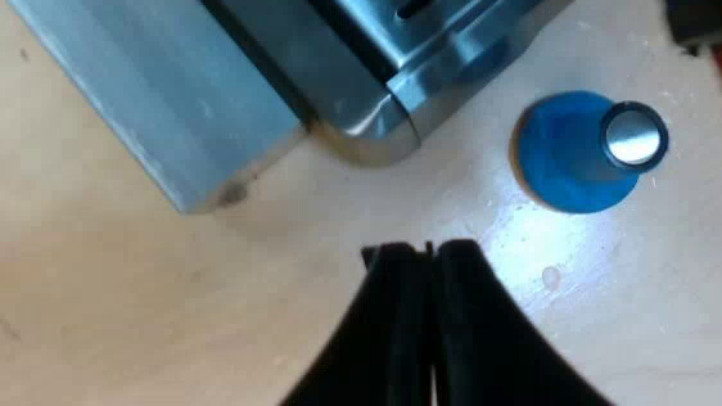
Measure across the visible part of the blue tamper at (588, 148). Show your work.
Real span ≈ 4.9 cm
Edges: (574, 213), (600, 95)
Apparent span = √((600 − 574)² + (213 − 95)²) = 121 px
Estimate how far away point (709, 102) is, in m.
0.33
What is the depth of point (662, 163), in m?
0.33
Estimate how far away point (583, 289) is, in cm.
32.1
